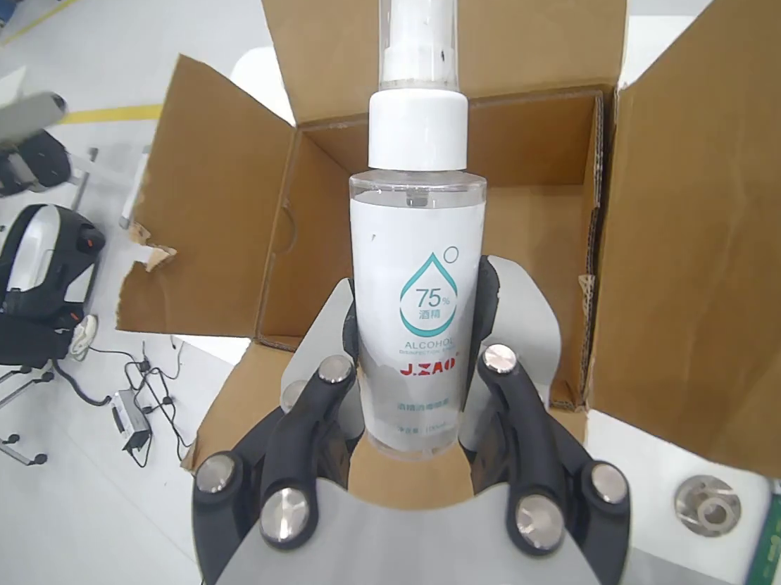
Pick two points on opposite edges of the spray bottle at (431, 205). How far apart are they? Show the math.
Real size ≈ 3.6 cm
Edge pixels: (350, 205), (484, 205)
Size in the image = 484 − 350 = 134 px
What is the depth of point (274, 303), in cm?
34.8
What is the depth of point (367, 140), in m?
0.35
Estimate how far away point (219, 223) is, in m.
0.29
